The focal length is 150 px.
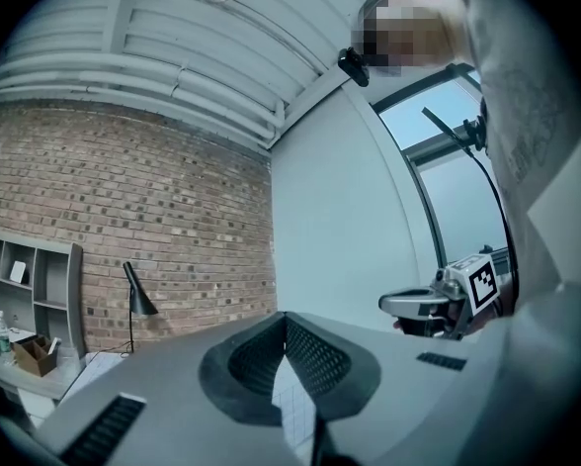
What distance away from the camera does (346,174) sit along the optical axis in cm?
95.8

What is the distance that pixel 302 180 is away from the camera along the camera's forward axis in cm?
125.8

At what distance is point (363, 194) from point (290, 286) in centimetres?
86.0

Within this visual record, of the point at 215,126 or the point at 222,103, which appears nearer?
the point at 222,103

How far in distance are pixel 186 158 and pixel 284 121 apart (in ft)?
3.17

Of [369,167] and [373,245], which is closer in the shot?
[373,245]

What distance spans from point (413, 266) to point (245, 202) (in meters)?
1.29

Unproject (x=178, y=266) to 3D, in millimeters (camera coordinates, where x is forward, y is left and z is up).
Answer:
(792, 711, -212)

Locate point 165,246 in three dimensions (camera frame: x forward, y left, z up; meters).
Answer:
(0.765, 0.789, -0.084)

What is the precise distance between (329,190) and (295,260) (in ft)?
1.94

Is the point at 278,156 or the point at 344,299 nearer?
the point at 344,299

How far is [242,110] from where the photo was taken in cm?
123.0

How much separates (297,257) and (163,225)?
3.242 feet

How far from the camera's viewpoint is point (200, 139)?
1.12 m

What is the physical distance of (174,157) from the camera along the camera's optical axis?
92.3 centimetres

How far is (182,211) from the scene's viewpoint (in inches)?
35.27

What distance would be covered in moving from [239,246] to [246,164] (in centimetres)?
86.9

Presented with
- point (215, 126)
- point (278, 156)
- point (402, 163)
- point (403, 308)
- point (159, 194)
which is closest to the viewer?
point (403, 308)

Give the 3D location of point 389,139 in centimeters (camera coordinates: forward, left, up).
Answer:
(73.3, -60.3, 56.2)

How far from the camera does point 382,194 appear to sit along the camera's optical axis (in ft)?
2.51

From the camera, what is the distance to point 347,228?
899 mm

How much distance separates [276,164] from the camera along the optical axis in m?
1.61

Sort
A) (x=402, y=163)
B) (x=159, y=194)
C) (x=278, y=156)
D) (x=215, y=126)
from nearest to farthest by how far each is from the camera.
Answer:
(x=402, y=163) < (x=159, y=194) < (x=215, y=126) < (x=278, y=156)
